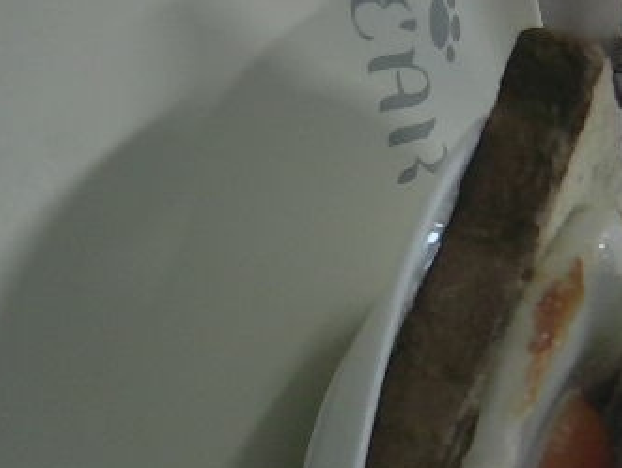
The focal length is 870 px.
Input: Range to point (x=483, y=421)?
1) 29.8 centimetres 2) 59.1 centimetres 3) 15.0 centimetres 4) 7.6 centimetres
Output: 3) 15.0 centimetres
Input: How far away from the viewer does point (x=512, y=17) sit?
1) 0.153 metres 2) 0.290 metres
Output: 2) 0.290 metres
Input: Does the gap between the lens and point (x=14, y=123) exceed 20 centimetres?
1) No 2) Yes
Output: 1) No
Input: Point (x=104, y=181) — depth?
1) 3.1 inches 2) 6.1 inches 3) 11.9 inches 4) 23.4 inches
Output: 2) 6.1 inches
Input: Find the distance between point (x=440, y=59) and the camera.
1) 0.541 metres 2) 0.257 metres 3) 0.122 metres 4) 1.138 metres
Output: 2) 0.257 metres
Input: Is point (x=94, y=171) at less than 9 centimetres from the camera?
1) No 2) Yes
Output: 1) No
